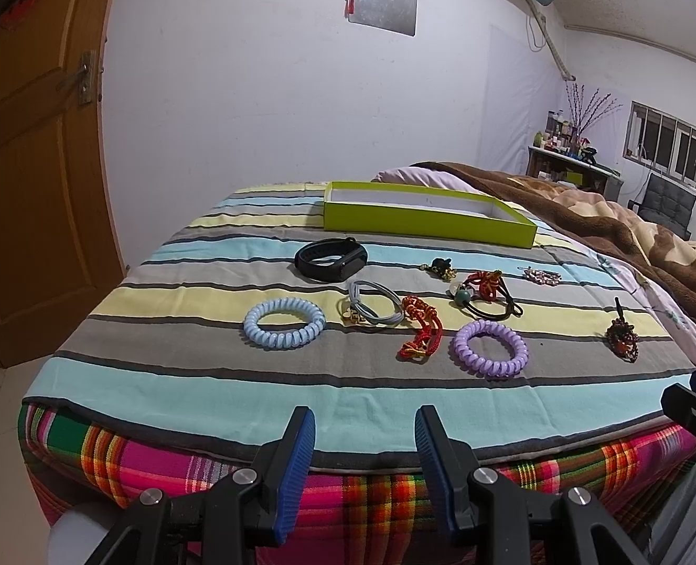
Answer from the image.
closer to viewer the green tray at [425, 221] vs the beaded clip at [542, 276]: the beaded clip
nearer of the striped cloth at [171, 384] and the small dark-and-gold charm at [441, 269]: the striped cloth
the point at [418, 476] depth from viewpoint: 11.7 cm
